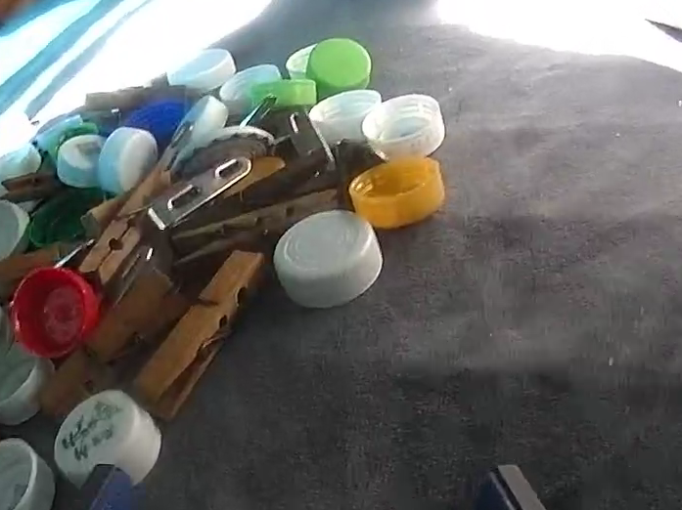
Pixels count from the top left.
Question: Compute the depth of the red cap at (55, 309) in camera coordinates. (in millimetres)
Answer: Looking through the camera, the red cap at (55, 309) is about 189mm away.

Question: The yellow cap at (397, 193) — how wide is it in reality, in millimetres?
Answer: The yellow cap at (397, 193) is approximately 29mm in width.

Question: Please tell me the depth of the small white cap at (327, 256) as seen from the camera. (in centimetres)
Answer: Looking through the camera, the small white cap at (327, 256) is about 17.5cm away.

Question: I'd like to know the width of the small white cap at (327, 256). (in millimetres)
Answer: The width across the small white cap at (327, 256) works out to 31mm.

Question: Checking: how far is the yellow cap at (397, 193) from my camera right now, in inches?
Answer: The z-distance from the camera to the yellow cap at (397, 193) is 7.4in.

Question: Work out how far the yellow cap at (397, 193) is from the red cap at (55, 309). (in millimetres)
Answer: The straight-line distance between the yellow cap at (397, 193) and the red cap at (55, 309) is 118mm.

